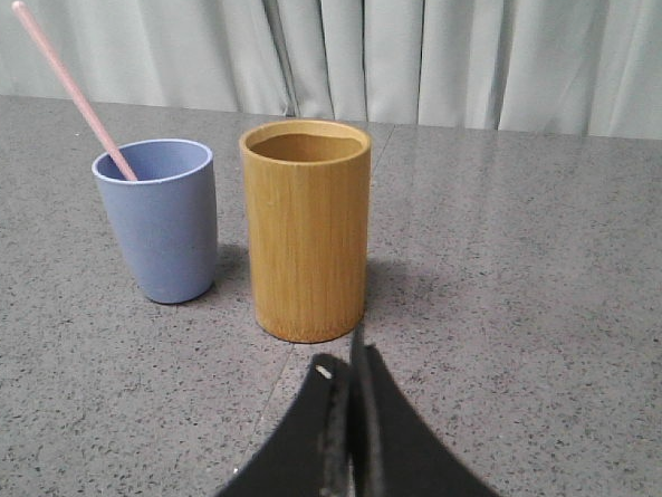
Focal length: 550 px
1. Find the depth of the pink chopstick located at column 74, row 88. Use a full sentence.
The pink chopstick located at column 74, row 88 lies at roughly 36.9 centimeters from the camera.
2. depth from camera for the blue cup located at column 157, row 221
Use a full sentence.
The distance from the camera to the blue cup located at column 157, row 221 is 36.5 centimeters.
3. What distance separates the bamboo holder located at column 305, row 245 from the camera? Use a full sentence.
The camera is separated from the bamboo holder located at column 305, row 245 by 33.2 centimeters.
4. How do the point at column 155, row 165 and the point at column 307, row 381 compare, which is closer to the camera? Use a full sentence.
Looking at the point at column 155, row 165 and the point at column 307, row 381, what sits nearer the lens is the point at column 307, row 381.
